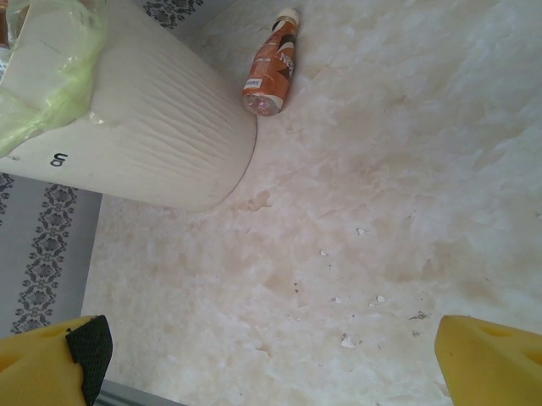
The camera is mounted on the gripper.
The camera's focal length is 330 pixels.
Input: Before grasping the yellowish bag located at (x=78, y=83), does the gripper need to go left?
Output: Yes
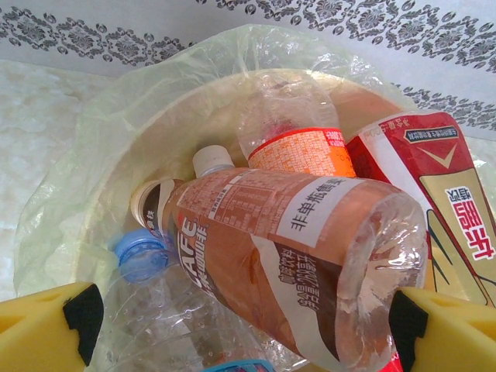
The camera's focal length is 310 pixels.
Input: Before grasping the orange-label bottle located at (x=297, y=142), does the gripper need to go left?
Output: No
